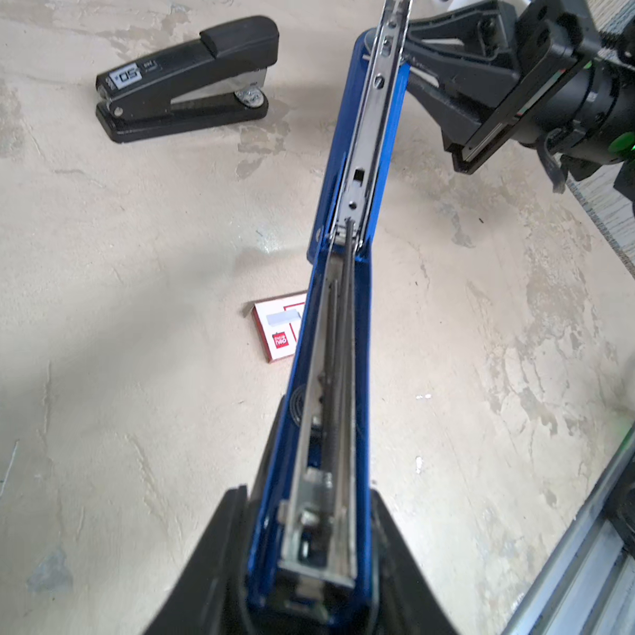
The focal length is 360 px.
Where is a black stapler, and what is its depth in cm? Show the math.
Location: (193, 84)
Opposite edges: (99, 94), (272, 64)
Apparent span = √((272 - 99)² + (94 - 64)²) = 176 px
Actual span ≈ 13.9 cm
Depth = focal length · actual span / apparent span = 360 · 13.9 / 176 = 28.4 cm
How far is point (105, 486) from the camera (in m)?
0.186
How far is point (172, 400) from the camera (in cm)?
21.4
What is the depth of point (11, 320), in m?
0.198
